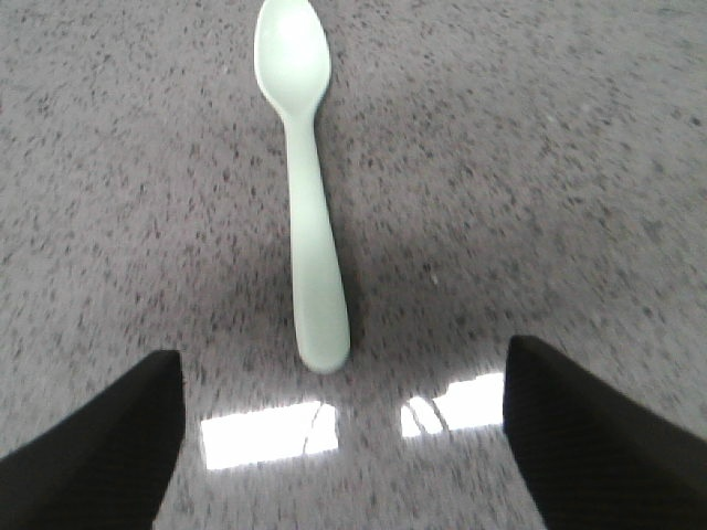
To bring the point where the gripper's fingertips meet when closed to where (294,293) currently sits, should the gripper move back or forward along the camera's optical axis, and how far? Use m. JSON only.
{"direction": "forward", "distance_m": 0.106}

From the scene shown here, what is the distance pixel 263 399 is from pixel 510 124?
0.518 feet

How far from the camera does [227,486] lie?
225 mm

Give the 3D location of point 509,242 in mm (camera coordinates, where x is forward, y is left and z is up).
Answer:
(231, -71, 0)

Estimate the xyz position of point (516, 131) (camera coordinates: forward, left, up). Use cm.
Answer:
(23.7, -7.6, 4.8)

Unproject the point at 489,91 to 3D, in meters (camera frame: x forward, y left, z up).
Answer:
(0.239, -0.065, 0.066)

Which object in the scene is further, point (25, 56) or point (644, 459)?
point (25, 56)

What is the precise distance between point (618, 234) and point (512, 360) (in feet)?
0.48

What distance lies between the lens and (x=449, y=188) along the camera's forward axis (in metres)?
0.23

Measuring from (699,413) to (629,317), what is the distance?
4.6 cm

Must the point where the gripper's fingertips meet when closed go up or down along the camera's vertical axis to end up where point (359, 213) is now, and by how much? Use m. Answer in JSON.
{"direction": "up", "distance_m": 0.042}

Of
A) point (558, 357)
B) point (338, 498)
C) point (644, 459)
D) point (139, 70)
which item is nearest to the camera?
point (644, 459)

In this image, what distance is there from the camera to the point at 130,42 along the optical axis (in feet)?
0.82

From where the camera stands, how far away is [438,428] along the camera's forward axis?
22.4 cm

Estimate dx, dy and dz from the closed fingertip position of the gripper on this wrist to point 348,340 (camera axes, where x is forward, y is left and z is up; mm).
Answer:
(106, -3, -11)

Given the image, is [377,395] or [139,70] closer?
[377,395]

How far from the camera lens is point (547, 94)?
0.24m

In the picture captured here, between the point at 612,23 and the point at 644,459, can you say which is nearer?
the point at 644,459

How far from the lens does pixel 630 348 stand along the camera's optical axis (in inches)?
8.82

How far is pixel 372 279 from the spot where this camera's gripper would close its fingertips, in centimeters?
11.3

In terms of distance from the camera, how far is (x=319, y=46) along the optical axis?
0.23 metres

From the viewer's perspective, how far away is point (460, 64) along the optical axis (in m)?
0.24

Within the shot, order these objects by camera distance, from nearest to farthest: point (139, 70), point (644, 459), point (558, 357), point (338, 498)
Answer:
1. point (644, 459)
2. point (558, 357)
3. point (338, 498)
4. point (139, 70)

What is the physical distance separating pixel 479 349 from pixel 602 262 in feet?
0.21

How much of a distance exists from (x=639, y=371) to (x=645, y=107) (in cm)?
11.1

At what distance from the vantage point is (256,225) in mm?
237

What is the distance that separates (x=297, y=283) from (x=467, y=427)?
0.298 ft
